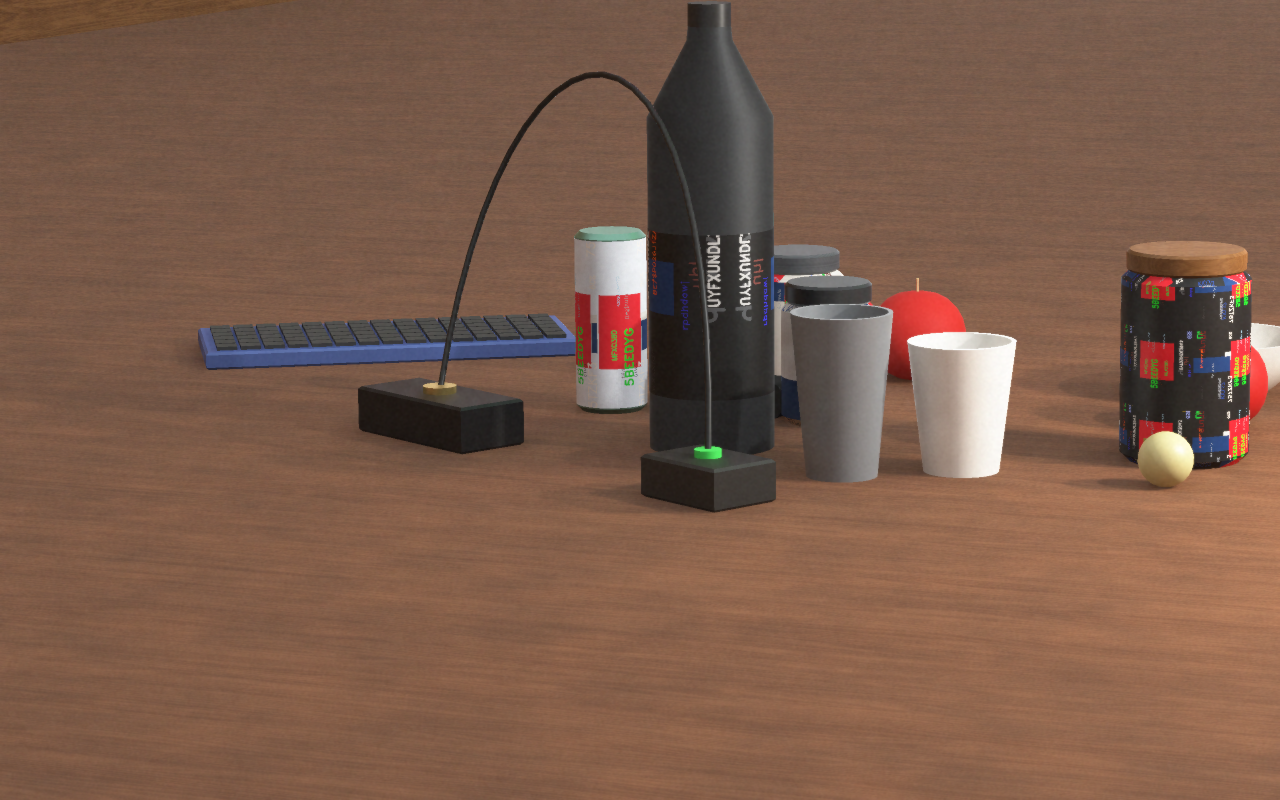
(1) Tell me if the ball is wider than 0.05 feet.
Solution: yes
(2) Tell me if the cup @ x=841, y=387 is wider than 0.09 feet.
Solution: yes
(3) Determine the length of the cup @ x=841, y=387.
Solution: 0.4 feet
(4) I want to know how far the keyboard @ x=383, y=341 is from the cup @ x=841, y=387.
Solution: 2.0 feet
